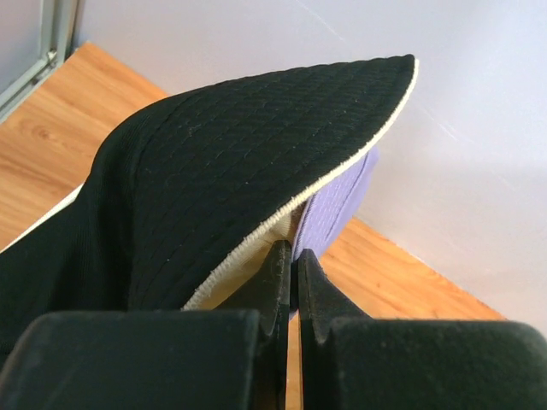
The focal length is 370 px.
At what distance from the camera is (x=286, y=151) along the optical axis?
10.1cm

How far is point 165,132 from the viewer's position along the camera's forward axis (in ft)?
0.39

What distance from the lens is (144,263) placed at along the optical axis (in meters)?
0.10

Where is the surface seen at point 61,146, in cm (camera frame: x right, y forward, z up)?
(-23.9, 43.2, 6.6)

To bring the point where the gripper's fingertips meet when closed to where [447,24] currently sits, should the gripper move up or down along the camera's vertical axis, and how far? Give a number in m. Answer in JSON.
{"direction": "up", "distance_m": 0.197}

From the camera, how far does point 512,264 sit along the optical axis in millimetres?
626

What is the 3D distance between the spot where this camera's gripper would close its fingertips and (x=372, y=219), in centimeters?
51.5

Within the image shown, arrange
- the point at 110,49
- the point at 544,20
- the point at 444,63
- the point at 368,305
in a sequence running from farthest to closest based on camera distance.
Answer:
1. the point at 368,305
2. the point at 110,49
3. the point at 444,63
4. the point at 544,20

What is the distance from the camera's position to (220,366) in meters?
0.03

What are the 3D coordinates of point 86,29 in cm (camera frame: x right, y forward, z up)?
(-23.7, 48.4, 22.4)

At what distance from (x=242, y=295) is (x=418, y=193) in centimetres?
51.3

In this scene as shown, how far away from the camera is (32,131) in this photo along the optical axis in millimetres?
422

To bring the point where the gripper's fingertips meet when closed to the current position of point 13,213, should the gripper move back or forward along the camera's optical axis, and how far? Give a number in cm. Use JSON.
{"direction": "forward", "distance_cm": 23.5}

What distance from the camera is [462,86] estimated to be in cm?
39.4

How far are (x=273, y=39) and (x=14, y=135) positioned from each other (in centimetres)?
30.0

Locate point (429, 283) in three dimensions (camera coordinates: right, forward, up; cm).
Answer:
(29.9, 68.7, -15.0)

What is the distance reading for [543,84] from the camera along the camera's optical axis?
1.199ft

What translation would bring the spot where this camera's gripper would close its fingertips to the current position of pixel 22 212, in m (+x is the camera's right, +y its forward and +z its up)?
(-0.264, 0.240, 0.012)

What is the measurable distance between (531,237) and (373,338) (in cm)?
65.8

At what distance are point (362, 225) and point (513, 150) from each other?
0.889ft

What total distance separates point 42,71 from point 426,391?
570 millimetres

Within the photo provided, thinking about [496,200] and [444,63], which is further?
[496,200]

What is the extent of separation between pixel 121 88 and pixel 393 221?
0.46 meters

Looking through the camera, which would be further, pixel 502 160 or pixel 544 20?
pixel 502 160

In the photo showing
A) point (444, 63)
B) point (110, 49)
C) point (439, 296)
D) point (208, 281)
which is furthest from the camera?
point (439, 296)

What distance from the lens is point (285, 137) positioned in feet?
0.34

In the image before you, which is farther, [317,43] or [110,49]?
[110,49]
